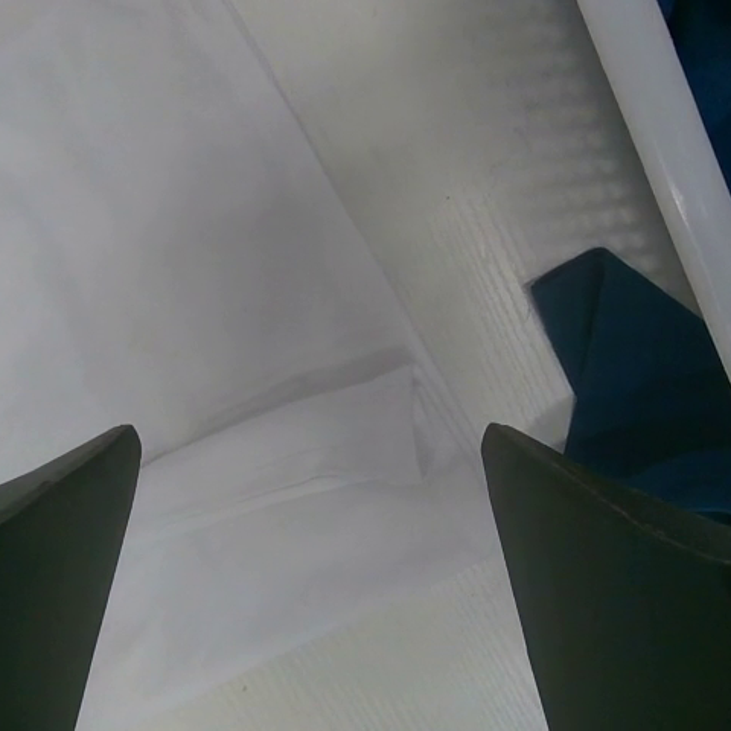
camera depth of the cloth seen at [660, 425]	0.235 meters
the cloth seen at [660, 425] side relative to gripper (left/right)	Right
